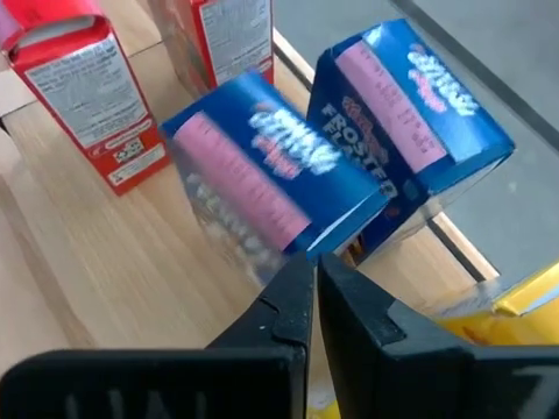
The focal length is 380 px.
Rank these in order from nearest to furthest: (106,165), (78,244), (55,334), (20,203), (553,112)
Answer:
(106,165), (78,244), (55,334), (20,203), (553,112)

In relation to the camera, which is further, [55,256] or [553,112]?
[553,112]

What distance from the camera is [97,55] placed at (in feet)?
0.500

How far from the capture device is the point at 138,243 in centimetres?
23.7

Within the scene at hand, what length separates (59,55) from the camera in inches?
5.68

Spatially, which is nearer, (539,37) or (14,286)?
(14,286)

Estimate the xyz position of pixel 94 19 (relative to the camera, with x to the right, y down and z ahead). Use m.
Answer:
(-0.072, -0.074, 0.148)

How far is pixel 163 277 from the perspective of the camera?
9.07 inches

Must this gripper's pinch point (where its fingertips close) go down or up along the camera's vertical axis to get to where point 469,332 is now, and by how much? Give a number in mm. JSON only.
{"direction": "down", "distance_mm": 23}

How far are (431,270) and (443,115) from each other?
135mm

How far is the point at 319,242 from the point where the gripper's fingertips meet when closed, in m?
0.009

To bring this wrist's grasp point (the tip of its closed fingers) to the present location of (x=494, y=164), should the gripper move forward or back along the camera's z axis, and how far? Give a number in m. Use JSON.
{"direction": "forward", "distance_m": 0.025}

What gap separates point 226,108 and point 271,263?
2.15 inches

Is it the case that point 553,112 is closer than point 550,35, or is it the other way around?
point 553,112

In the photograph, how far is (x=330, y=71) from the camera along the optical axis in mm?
149

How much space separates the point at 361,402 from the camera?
0.066m

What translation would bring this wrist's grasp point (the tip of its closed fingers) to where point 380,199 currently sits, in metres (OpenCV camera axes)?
(0.021, -0.021, 0.015)

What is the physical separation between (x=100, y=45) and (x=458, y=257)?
0.256m

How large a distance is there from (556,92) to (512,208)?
21.87 inches

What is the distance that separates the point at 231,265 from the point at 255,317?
0.168 metres

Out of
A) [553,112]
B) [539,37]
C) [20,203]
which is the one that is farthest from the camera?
[539,37]

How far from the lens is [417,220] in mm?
166

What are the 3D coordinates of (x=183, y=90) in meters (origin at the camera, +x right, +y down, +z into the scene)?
(-0.071, -0.088, 0.281)

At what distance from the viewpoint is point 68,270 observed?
0.273 metres

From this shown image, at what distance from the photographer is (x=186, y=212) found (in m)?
0.246

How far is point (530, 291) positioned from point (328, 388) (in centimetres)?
13.4

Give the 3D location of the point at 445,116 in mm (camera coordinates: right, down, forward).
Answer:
(58, -32, 130)
